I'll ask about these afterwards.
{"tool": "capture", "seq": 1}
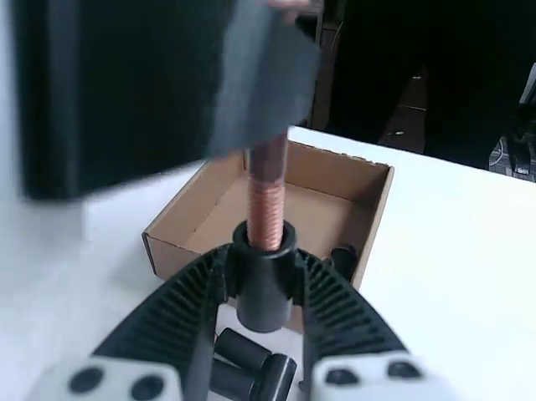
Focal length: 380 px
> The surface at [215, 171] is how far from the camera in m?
about 0.355 meters
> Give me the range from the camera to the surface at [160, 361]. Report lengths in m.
about 0.081 meters
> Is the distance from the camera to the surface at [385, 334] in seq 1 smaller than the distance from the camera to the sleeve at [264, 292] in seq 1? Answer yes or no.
yes
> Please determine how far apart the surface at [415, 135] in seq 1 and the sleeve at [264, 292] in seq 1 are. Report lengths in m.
about 1.724 meters
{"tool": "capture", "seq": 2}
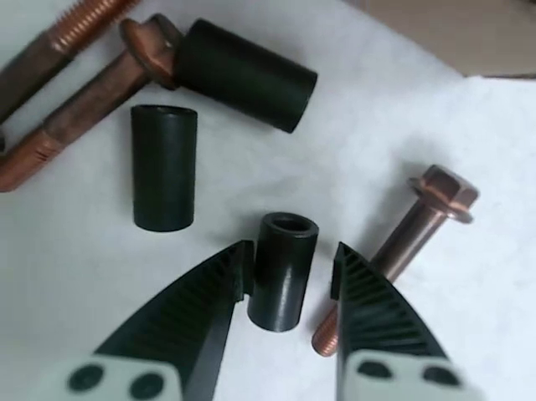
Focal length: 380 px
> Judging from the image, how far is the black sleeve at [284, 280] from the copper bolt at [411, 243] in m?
about 0.040 meters
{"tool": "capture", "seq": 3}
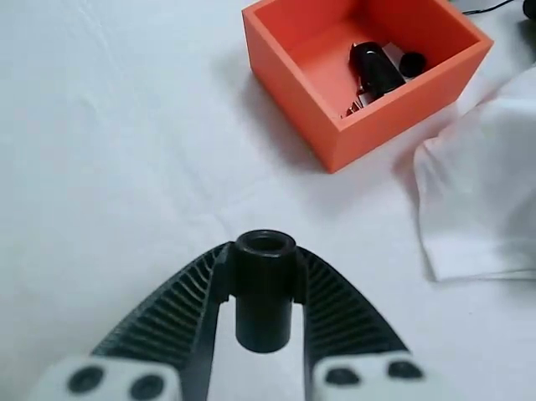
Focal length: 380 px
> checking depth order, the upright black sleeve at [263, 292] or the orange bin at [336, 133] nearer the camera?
the upright black sleeve
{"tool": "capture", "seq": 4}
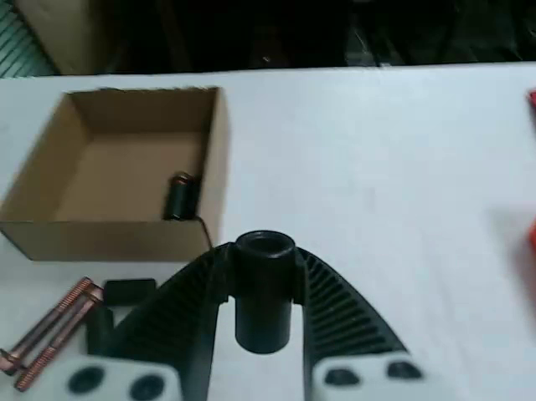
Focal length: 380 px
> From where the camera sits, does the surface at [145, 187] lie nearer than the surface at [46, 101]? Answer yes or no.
yes
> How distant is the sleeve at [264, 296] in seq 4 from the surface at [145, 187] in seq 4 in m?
about 0.256 meters
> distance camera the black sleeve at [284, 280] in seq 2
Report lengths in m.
about 0.115 meters
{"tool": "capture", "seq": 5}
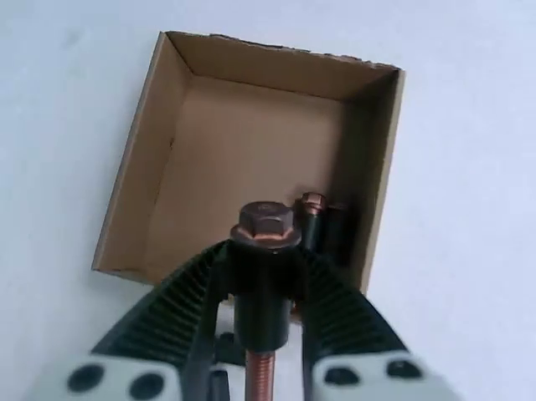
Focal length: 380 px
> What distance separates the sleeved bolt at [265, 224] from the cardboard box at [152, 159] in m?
about 0.159 meters
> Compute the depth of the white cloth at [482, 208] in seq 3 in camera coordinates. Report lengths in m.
about 0.202 meters
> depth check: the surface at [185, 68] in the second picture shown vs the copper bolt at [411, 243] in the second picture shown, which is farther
the copper bolt at [411, 243] in the second picture shown
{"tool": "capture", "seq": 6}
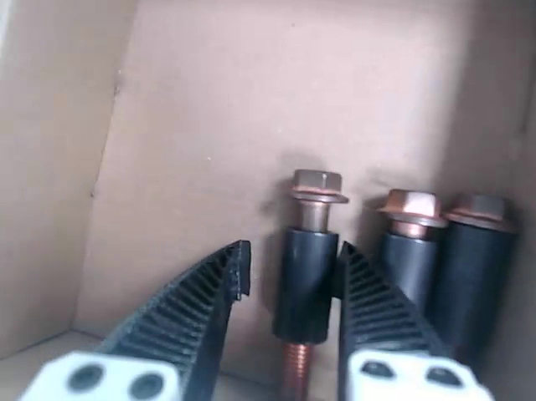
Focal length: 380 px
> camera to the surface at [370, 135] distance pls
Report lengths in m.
about 0.152 meters
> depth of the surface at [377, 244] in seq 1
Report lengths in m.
about 0.329 meters
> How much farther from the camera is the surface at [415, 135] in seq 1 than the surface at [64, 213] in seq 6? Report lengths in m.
1.533 meters
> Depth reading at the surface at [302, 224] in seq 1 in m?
about 0.347 meters
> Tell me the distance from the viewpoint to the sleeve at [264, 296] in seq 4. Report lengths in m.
about 0.125 meters
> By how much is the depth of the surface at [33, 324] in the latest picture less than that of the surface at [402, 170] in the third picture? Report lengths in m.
0.065 meters
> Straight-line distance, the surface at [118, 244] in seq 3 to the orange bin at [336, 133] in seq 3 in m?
about 0.140 meters
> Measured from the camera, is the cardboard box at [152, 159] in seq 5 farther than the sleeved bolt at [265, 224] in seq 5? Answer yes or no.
yes
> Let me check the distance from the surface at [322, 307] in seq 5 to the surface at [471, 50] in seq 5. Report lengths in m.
about 0.253 meters
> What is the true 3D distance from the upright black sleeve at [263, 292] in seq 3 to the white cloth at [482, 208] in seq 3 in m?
about 0.141 meters
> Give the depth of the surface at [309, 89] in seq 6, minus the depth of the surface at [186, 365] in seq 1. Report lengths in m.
0.074 meters
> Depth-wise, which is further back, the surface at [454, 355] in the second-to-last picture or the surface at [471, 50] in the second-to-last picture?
the surface at [471, 50] in the second-to-last picture
